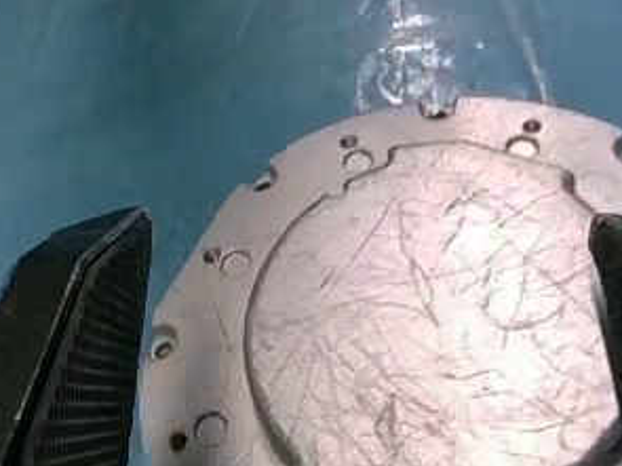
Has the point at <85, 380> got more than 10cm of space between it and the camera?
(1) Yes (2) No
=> 2
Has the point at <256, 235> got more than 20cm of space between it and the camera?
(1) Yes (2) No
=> 2
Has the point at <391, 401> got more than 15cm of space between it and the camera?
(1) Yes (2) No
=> 2
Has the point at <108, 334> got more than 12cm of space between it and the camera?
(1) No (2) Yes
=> 1
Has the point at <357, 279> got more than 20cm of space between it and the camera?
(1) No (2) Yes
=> 1
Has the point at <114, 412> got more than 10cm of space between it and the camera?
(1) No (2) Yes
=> 1
